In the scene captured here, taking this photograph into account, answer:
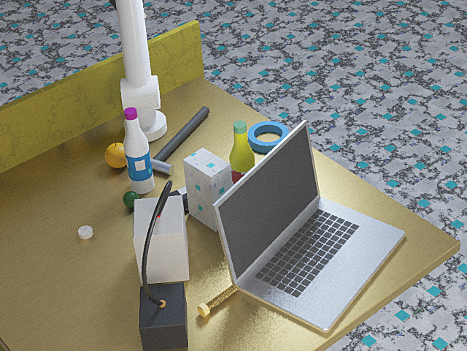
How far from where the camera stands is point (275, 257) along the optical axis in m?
1.885

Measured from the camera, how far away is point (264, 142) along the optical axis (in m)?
2.190

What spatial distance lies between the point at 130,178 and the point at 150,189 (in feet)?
0.193

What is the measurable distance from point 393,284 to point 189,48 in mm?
969

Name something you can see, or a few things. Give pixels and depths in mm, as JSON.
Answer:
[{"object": "bolt", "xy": [216, 300], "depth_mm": 1787}]

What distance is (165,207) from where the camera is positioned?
1.836 m

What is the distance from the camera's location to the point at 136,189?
2.093 meters

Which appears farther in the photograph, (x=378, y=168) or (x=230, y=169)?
(x=378, y=168)

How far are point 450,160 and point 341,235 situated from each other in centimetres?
152.8

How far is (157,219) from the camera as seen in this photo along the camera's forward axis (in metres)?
1.808

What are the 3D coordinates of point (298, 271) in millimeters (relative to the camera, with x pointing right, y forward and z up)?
(141, 1845, -210)

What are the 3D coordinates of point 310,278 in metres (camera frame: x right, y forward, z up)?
(0.167, 1.826, -0.224)

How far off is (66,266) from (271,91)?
6.586ft

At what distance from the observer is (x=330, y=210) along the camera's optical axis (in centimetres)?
199.4

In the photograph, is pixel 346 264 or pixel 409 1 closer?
pixel 346 264

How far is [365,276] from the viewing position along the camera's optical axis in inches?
71.79

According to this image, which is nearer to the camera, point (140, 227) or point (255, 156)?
point (140, 227)

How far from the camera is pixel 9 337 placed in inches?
69.47
